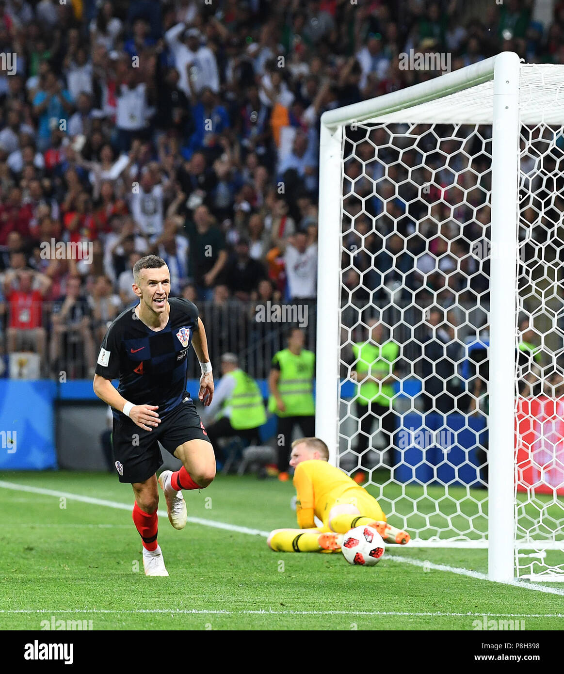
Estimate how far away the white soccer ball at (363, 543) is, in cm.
677.7
